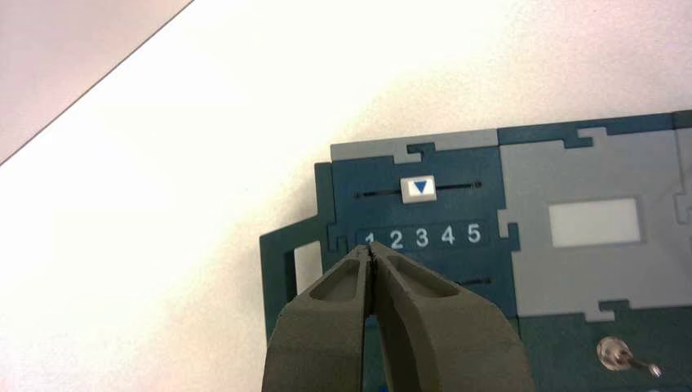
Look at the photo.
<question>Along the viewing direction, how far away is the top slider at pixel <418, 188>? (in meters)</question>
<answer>roughly 0.193 m</answer>
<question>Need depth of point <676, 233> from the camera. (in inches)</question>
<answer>roughly 7.7 in</answer>
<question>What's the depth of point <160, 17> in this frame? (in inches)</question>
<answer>roughly 12.2 in</answer>
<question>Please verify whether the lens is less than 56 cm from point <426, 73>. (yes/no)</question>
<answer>yes</answer>
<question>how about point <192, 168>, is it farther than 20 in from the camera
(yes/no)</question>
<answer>no</answer>
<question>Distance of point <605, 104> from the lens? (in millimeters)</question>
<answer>roughly 287 mm</answer>
